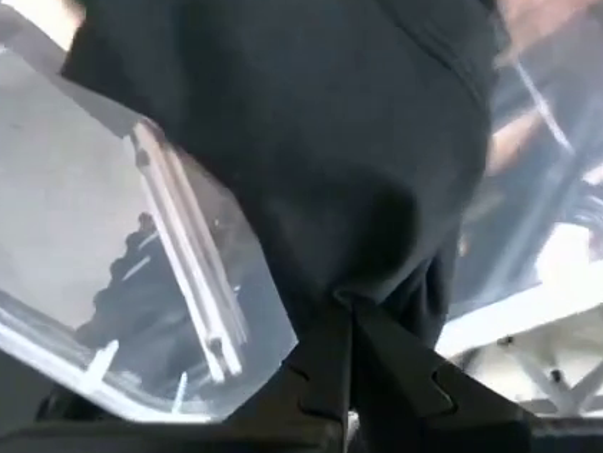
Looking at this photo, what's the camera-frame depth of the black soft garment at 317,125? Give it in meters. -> 0.162 meters
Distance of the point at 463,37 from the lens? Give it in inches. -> 6.6 inches
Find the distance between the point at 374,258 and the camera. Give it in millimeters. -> 139 millimeters
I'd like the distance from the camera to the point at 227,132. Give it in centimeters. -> 17.6 centimeters
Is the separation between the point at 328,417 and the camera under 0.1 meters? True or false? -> true
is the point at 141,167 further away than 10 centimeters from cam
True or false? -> true
